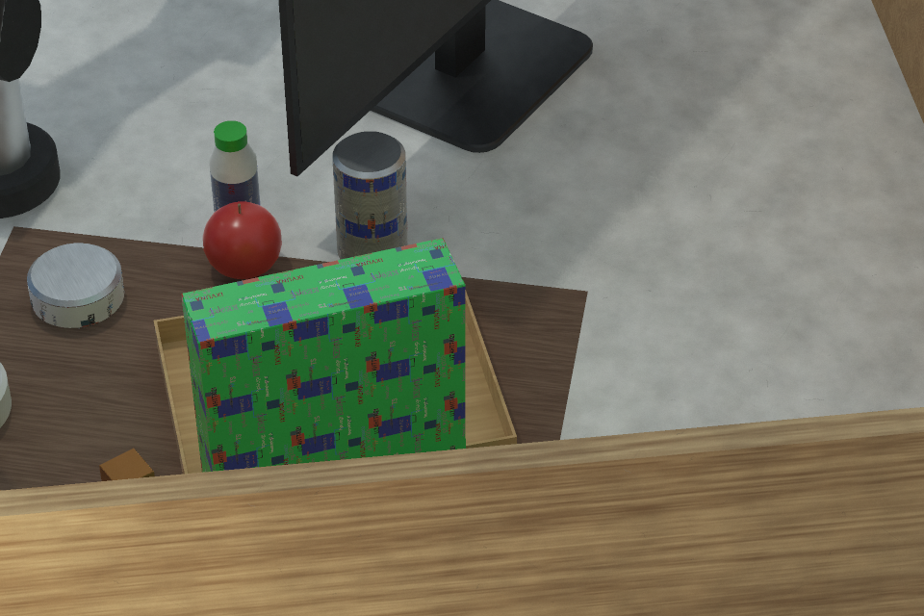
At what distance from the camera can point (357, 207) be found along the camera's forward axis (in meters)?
2.078

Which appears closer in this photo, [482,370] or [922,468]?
[922,468]

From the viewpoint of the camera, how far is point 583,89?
2337 mm

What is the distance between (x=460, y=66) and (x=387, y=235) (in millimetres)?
299

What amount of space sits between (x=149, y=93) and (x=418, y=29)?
1.004 feet

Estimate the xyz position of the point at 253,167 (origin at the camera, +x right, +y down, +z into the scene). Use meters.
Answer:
(-0.192, -0.129, 2.132)

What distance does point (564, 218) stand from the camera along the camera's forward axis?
219.4 cm

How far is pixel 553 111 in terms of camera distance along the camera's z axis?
2.311m

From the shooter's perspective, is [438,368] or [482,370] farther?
[482,370]

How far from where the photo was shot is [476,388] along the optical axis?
2.025 meters

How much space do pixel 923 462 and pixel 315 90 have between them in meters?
0.858

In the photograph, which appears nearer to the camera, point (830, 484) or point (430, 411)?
point (830, 484)

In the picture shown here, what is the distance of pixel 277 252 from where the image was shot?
6.930ft

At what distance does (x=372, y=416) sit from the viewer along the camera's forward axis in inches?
69.25

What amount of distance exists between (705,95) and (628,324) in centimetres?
34.6

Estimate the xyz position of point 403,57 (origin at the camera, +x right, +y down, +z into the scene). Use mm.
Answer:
(-55, -239, 2202)

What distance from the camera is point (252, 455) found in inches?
68.77
